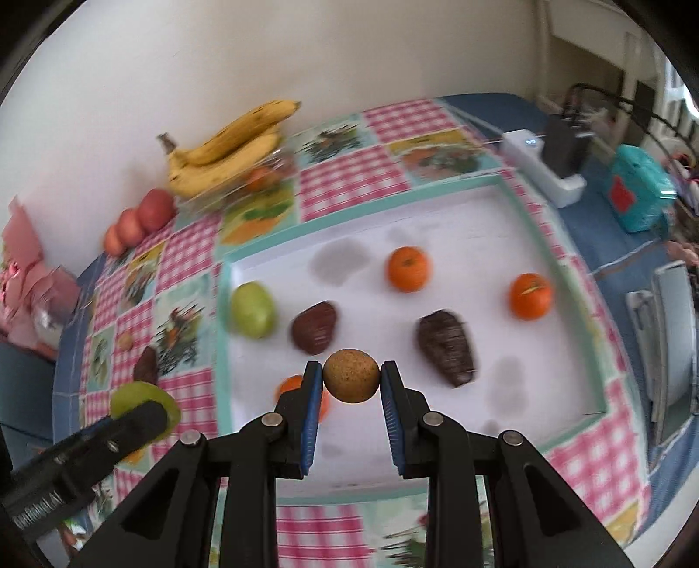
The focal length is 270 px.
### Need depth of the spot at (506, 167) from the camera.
24.3 centimeters.

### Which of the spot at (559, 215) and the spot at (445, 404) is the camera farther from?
The spot at (559, 215).

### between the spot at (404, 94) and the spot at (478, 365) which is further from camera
The spot at (404, 94).

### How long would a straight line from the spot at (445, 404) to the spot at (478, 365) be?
3.8 centimeters.

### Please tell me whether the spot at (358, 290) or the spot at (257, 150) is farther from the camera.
The spot at (257, 150).

